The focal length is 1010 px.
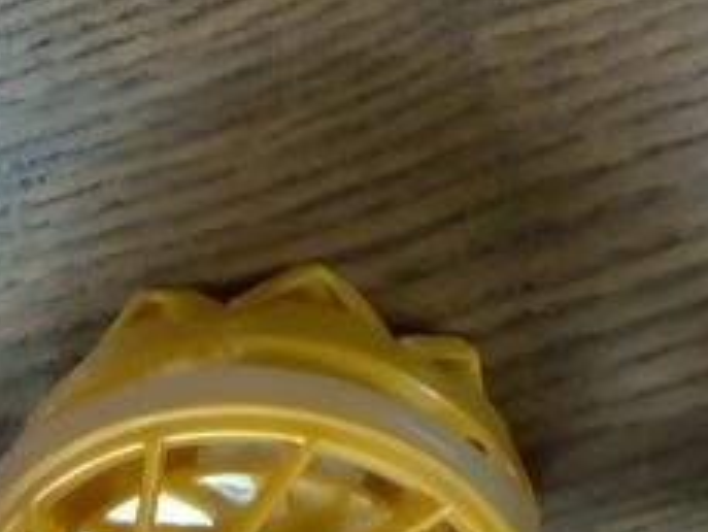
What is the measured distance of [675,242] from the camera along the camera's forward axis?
0.312ft

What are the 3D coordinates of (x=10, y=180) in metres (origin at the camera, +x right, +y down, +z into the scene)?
(-0.032, -0.008, 0.095)

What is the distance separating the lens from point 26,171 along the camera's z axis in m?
0.095

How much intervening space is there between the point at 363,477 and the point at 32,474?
2.6cm

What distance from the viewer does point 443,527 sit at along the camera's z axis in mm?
83

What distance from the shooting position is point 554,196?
0.308 feet

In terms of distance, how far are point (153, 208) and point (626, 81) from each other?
46mm

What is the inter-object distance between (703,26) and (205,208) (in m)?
0.049

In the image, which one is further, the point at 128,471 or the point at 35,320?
the point at 35,320

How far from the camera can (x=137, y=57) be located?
90 mm

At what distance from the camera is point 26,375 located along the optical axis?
104 mm

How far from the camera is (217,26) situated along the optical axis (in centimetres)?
8.9

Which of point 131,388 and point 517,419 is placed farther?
point 517,419

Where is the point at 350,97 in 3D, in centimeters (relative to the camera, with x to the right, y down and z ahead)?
(0.0, -1.5, 9.1)

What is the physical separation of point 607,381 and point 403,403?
3.0 cm

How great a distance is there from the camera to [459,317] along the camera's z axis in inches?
3.91

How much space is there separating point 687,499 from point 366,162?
0.167ft

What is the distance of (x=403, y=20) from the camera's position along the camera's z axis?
8.8 centimetres

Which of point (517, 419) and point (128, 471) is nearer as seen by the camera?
point (128, 471)

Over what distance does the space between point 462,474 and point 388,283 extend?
0.024 metres

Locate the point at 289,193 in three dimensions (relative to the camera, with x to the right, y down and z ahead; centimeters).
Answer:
(-0.6, -0.7, 9.5)
